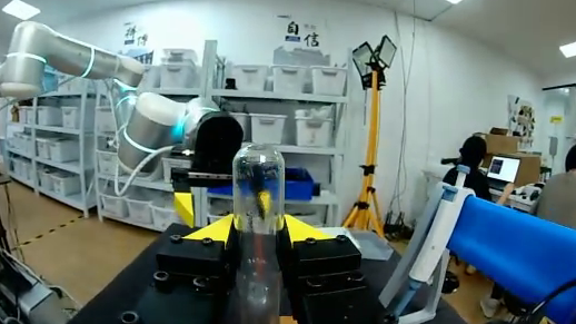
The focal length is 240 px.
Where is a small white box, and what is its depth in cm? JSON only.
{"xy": [267, 127], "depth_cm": 186.1}
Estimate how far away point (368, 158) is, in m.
1.740
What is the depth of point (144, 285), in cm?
36.2
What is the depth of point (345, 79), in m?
1.836
